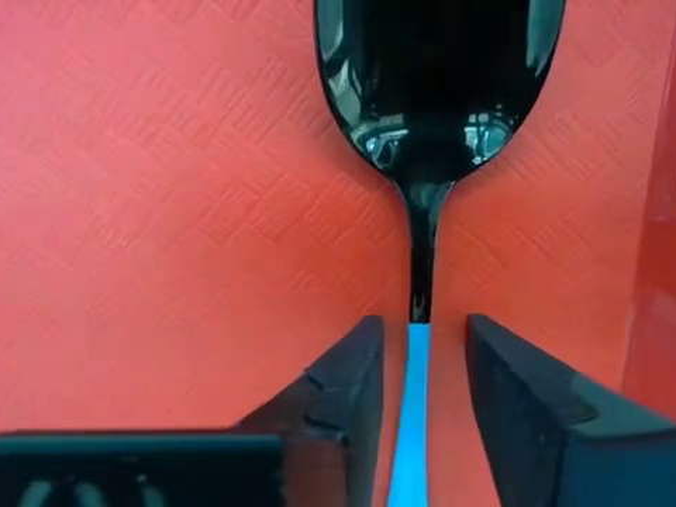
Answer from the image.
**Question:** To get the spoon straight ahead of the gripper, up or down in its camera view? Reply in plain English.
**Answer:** Shift up, then it points at the spoon.

